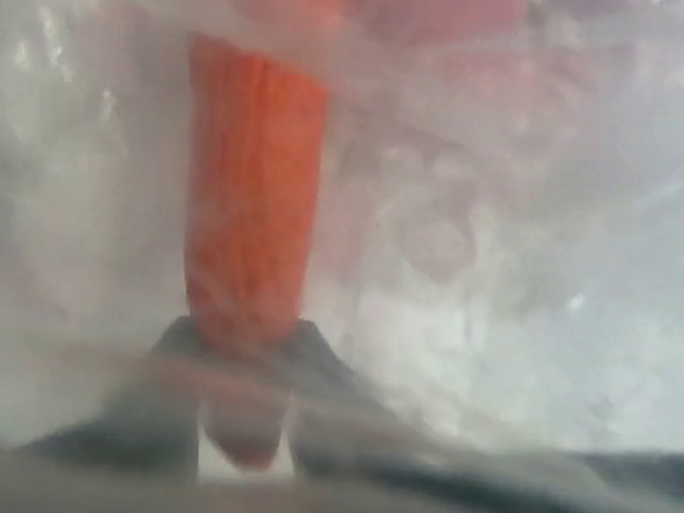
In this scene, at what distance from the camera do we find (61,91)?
175 mm

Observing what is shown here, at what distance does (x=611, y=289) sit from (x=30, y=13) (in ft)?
0.840

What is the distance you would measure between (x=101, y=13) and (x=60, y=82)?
0.071 ft

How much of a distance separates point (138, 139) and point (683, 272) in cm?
25.1

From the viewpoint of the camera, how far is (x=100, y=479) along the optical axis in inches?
2.72

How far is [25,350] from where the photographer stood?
0.185 meters

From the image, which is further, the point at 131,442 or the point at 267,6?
the point at 267,6

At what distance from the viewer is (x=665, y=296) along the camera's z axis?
1.049 feet

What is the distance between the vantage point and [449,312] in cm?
27.1

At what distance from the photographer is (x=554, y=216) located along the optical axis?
0.284 meters

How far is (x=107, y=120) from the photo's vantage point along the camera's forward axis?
0.181 meters

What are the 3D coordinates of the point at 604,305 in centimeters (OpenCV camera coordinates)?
(11.5, 2.1, 31.1)

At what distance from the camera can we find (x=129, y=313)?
195mm

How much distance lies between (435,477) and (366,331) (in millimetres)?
208

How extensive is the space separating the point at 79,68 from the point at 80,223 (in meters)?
0.042

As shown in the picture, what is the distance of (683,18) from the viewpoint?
10.57 inches

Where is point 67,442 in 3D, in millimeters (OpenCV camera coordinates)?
(-34, 23, 81)

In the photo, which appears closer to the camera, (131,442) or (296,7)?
(131,442)

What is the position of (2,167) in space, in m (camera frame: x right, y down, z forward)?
(-0.090, -0.023, 0.172)

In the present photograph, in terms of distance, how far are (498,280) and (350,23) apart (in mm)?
128
